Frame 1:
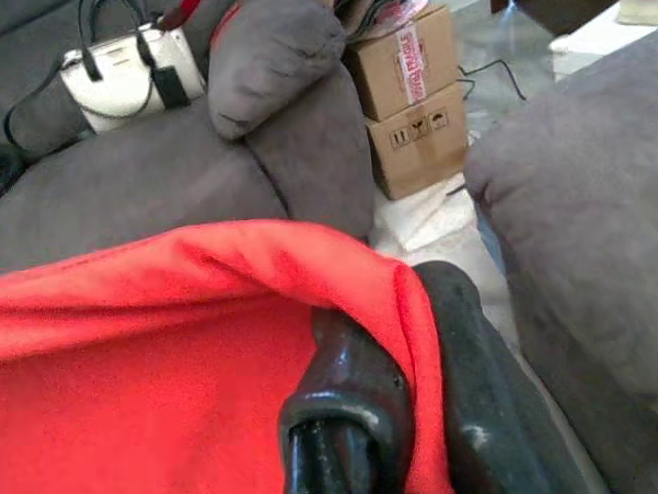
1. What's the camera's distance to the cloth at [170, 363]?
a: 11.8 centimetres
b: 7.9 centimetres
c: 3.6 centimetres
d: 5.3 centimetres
a
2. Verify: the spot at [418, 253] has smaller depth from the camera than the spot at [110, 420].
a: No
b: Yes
a
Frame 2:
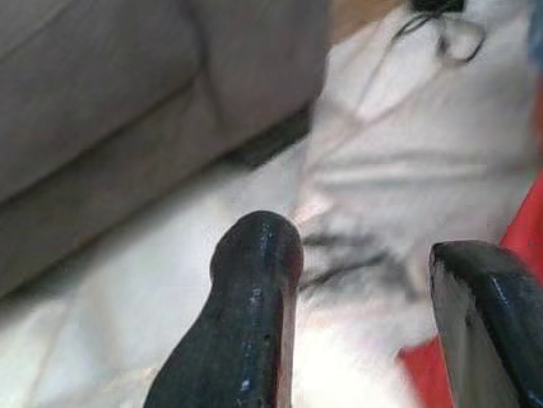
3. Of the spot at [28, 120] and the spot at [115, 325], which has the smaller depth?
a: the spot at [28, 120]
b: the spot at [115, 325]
a
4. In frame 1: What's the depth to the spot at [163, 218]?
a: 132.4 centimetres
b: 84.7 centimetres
b
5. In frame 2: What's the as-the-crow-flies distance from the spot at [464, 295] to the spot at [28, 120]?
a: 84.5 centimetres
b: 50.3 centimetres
b
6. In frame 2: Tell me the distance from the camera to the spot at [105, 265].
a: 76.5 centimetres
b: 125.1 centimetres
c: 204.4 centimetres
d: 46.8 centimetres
a
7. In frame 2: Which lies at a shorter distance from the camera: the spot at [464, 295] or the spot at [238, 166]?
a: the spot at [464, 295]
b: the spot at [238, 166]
a
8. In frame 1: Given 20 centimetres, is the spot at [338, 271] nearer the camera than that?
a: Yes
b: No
a
